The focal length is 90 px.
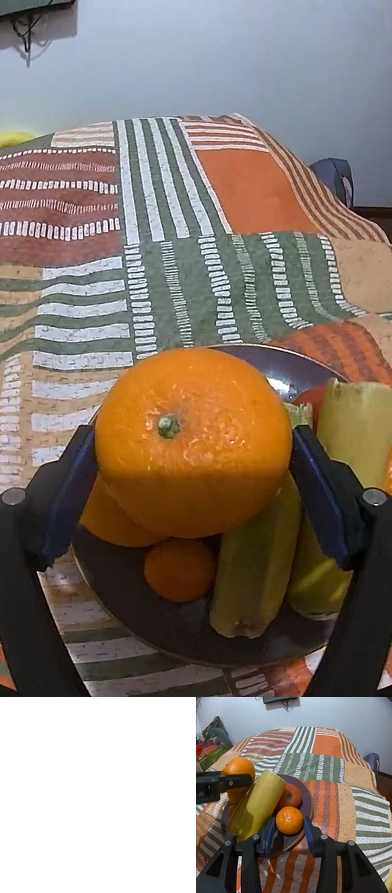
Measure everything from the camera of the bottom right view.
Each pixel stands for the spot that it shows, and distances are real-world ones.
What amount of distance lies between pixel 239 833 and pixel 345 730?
131.6cm

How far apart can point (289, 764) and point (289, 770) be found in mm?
32

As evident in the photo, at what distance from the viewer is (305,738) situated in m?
0.362

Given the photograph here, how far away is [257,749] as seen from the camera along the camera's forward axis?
1.095ft

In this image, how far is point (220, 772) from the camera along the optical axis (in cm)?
12.4

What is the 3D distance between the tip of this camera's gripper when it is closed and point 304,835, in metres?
0.032

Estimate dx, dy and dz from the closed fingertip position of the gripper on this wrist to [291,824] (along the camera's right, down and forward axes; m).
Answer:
(0.003, -0.004, -0.021)

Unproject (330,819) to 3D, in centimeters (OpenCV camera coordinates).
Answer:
(6.1, 4.1, 14.4)

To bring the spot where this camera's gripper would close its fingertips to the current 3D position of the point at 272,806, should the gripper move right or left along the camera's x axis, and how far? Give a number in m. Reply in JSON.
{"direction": "left", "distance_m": 0.020}

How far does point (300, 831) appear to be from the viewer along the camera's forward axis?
12.0cm

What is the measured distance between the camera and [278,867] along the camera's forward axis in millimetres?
93

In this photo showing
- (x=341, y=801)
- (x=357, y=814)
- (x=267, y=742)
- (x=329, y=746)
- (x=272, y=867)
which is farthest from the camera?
(x=267, y=742)

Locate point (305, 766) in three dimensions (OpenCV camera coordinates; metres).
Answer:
(0.035, -0.084, 0.269)

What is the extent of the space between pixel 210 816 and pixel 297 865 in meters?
0.240

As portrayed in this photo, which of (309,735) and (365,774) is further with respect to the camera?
(309,735)

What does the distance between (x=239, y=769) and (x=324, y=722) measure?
116.2cm

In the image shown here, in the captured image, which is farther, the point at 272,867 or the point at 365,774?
the point at 365,774

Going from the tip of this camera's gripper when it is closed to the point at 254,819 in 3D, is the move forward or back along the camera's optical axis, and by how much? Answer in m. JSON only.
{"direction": "back", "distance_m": 0.022}

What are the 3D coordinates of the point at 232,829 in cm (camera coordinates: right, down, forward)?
(-9.7, 5.6, 11.8)

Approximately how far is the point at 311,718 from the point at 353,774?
3.250 feet

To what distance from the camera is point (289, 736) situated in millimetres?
382

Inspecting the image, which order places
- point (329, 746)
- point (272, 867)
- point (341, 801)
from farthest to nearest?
1. point (329, 746)
2. point (341, 801)
3. point (272, 867)

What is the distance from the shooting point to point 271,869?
3.67 inches

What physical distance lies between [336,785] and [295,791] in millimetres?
107

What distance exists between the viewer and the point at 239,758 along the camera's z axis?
0.124 metres

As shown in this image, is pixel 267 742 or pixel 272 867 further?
pixel 267 742

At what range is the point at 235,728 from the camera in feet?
3.012
